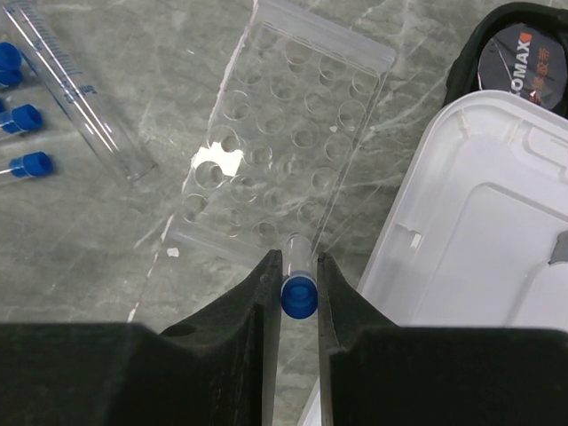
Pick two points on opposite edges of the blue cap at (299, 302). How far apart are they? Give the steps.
Physical size: about 1.4 cm
Opposite edges: (299, 275), (299, 319)
Size in pixels = 319 - 275 = 44 px
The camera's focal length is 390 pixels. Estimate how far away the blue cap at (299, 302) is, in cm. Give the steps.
Depth = focal length * physical size / size in pixels = 390 * 1.4 / 44 = 12.4 cm
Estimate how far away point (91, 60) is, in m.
0.218
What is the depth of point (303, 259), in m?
0.211
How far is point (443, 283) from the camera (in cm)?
20.7
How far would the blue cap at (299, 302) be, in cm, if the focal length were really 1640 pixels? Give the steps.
Depth = focal length * physical size / size in pixels = 1640 * 1.4 / 44 = 52.2 cm
